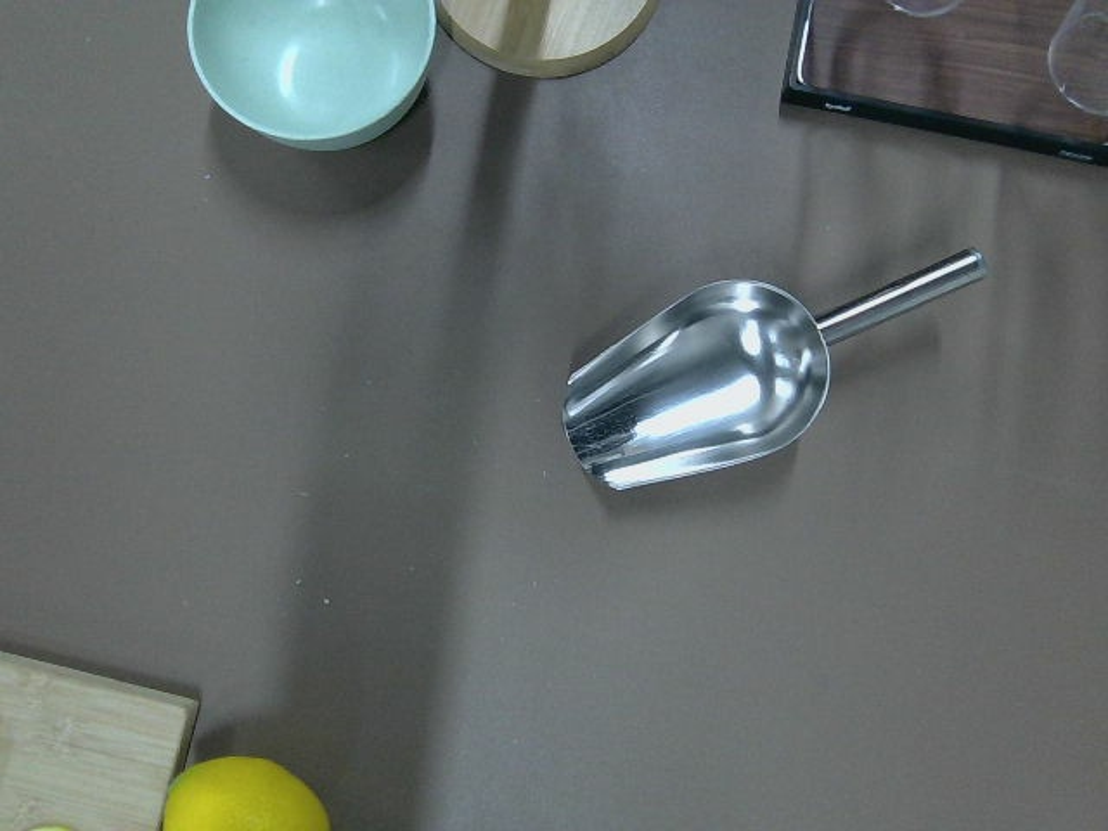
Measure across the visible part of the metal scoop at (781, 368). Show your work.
Physical span ≈ 8.5 cm
Edges: (753, 283), (803, 432)
Apparent span = √((803 - 753)² + (432 - 283)²) = 157 px
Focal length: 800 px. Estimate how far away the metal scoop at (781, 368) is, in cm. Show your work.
Distance from the camera = focal length · physical span / apparent span = 800 · 8.5 / 157 = 43.3 cm
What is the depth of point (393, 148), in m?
0.48
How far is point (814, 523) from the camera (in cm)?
46.1
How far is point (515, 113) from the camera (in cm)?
48.7
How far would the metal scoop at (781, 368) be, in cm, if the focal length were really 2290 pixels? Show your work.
Distance from the camera = focal length · physical span / apparent span = 2290 · 8.5 / 157 = 124.0 cm
